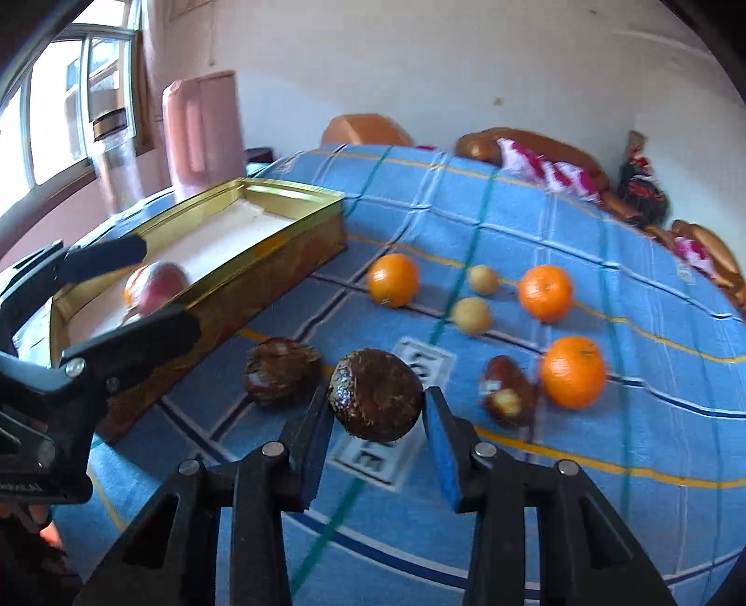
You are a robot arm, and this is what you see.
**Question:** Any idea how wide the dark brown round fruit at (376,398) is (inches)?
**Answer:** 1.5 inches

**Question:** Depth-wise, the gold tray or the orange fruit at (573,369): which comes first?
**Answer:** the orange fruit

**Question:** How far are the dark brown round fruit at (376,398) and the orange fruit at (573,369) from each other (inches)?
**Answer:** 4.6 inches

